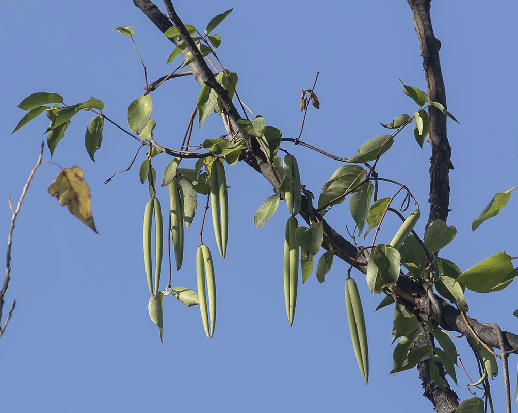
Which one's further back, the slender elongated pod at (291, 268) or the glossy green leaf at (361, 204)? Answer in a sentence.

Of the slender elongated pod at (291, 268) and the glossy green leaf at (361, 204), the camera is farther from the glossy green leaf.

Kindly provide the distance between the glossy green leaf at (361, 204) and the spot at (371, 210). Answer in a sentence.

The glossy green leaf at (361, 204) and the spot at (371, 210) are 1.6cm apart.

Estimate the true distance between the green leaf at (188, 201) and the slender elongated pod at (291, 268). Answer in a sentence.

A string stretched from the green leaf at (188, 201) to the slender elongated pod at (291, 268) would measure 18.8cm.

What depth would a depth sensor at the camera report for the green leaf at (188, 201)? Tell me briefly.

The green leaf at (188, 201) is at a depth of 102.1cm.

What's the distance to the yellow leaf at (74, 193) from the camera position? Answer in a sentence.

Looking through the camera, the yellow leaf at (74, 193) is about 80.9cm away.

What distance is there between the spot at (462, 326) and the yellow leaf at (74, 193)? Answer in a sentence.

The actual distance between the spot at (462, 326) and the yellow leaf at (74, 193) is close to 43.3cm.

